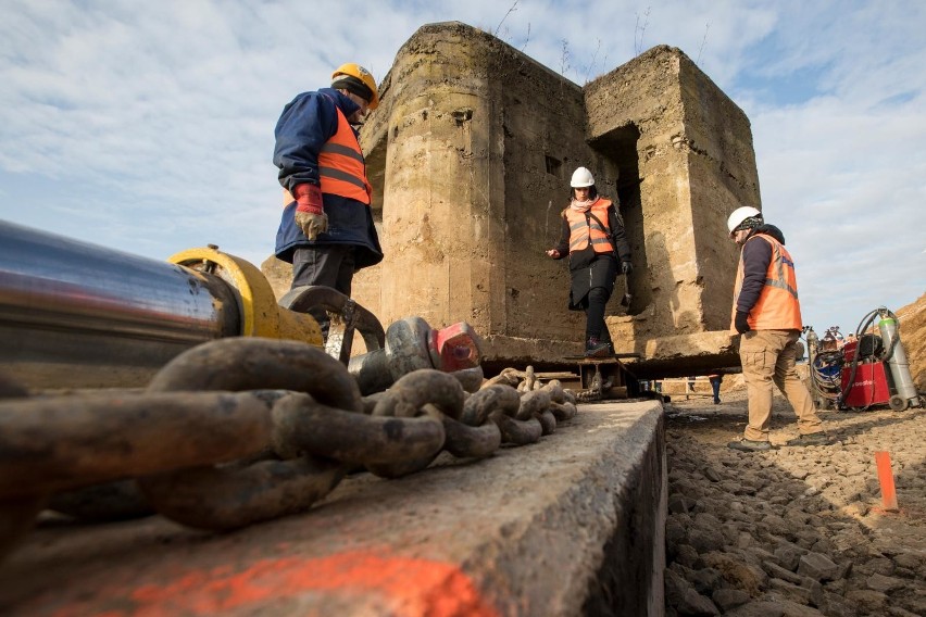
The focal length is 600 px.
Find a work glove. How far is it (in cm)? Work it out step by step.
Pixel: (310, 210)
Opposite edges: (304, 184), (314, 239)
Size in the image = √((314 − 304)² + (239 − 184)²) = 56 px
Real size ≈ 24.5 cm
Distance = focal length × real size / size in the image = 600 × 24.5 / 56 = 262.5 cm
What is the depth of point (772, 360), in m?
3.840
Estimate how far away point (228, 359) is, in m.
0.966
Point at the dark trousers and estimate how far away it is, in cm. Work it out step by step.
Pixel: (324, 273)
Opposite edges: (325, 246), (325, 339)
Size in the image = 339 − 246 = 93 px
Real size ≈ 43.5 cm
Distance = focal length × real size / size in the image = 600 × 43.5 / 93 = 280.6 cm
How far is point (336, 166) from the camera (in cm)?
289.9
